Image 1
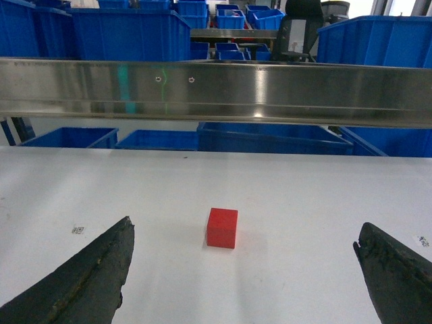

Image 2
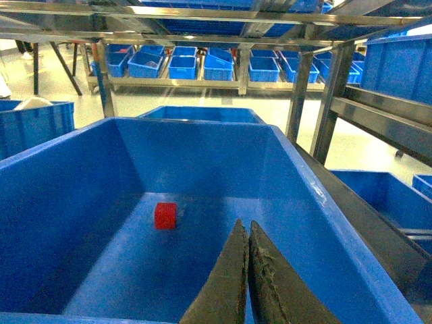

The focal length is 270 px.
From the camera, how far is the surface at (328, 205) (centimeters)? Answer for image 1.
roughly 42.4 centimeters
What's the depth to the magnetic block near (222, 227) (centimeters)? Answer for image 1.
roughly 32.4 centimeters
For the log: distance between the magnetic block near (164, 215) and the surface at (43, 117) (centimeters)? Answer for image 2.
roughly 60.9 centimeters
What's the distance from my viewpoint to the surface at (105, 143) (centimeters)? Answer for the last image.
roughly 52.5 centimeters
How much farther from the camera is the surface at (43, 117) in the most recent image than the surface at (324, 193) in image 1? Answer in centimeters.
36.5 centimeters
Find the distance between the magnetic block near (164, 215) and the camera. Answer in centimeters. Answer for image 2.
roughly 47.1 centimeters
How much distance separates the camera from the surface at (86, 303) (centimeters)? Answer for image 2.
roughly 33.6 centimeters
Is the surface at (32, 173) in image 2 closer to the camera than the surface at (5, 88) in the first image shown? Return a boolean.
true
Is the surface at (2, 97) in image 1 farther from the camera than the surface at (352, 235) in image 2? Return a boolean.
true
